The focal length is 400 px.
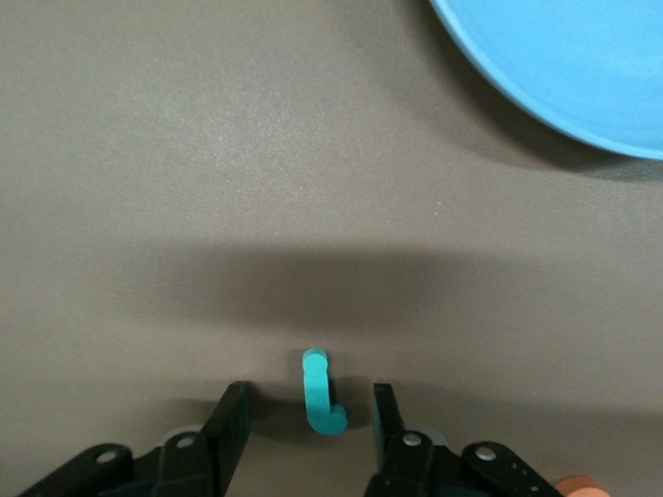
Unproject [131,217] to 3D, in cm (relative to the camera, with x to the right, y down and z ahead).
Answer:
(-7.6, -1.3, 14.8)

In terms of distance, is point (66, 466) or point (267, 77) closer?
point (66, 466)

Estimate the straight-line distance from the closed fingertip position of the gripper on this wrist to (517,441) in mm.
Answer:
90

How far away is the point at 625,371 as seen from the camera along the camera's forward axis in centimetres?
16.9

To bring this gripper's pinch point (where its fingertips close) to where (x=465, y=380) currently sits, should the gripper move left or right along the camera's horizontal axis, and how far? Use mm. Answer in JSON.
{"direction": "right", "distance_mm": 64}

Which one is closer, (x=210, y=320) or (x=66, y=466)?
(x=66, y=466)

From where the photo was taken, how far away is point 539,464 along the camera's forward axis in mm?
171

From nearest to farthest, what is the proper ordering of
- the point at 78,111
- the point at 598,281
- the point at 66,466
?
1. the point at 66,466
2. the point at 78,111
3. the point at 598,281

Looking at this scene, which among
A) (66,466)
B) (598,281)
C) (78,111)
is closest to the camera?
(66,466)

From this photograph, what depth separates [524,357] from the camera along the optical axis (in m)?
0.165

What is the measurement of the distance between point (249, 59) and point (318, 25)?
0.028 metres

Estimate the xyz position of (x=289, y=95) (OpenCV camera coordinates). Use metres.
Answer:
(-0.017, -0.058, 0.148)

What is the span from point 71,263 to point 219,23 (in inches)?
4.07

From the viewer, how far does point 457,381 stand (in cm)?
16.4

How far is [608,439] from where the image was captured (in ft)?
0.564

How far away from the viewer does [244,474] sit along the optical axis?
0.529 ft

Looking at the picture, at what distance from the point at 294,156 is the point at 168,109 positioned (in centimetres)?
4.9

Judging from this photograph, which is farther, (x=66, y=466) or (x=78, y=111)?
(x=78, y=111)

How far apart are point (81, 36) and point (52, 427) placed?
14.5 cm

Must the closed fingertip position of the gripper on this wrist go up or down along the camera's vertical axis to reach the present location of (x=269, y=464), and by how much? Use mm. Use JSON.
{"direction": "down", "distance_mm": 24}

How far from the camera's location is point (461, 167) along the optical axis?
15.5cm

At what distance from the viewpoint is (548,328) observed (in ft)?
0.540

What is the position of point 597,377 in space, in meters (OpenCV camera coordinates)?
(0.111, 0.053, 0.168)

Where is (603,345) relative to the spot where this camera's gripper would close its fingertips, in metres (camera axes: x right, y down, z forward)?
(0.123, -0.023, 0.003)

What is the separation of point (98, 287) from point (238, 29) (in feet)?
0.355

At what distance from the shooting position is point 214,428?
0.125 m

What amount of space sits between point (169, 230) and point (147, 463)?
0.078 metres
